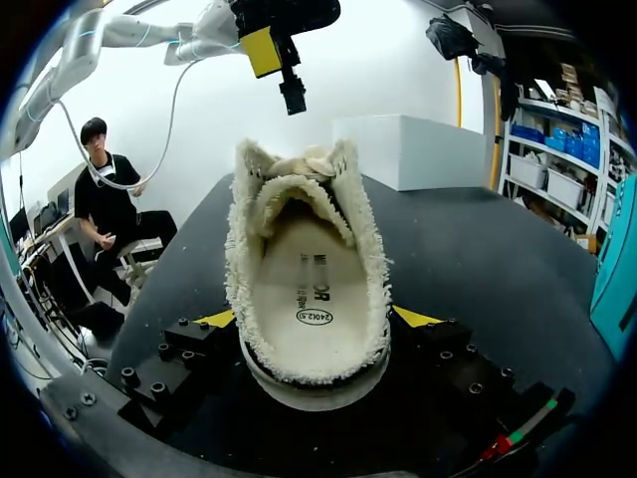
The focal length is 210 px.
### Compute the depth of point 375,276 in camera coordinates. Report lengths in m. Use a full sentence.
From the viewpoint of this photo, point 375,276 is 0.09 m away.

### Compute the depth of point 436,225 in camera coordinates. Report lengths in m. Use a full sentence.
From the viewpoint of this photo, point 436,225 is 0.24 m away.

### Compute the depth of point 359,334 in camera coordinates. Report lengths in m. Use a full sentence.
From the viewpoint of this photo, point 359,334 is 0.08 m away.

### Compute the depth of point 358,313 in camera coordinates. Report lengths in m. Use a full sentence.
From the viewpoint of this photo, point 358,313 is 0.09 m away.

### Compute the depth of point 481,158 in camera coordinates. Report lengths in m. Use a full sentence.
From the viewpoint of this photo, point 481,158 is 0.38 m away.

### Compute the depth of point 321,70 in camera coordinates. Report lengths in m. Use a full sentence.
From the viewpoint of this photo, point 321,70 is 1.14 m away.

